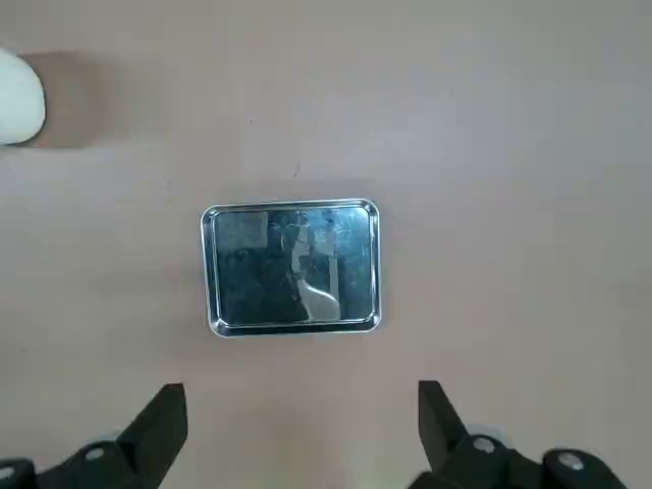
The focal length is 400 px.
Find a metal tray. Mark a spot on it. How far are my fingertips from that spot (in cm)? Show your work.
Where the fingertips would meet: at (305, 384), depth ≈ 15.6 cm
Metal tray: at (292, 267), depth ≈ 60.7 cm
Ahead = object depth - fingertip depth = 60.7 - 15.6 = 45.1 cm
Right of the fingertips ≈ -4.4 cm
Down from the fingertips ≈ -2.2 cm
Total distance = sqrt(ahead^2 + right^2 + down^2) = sqrt(45.1^2 + (-4.4)^2 + (-2.2)^2) = 45.4 cm
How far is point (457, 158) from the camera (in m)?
0.591
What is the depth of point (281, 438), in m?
0.646
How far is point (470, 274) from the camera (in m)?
0.613
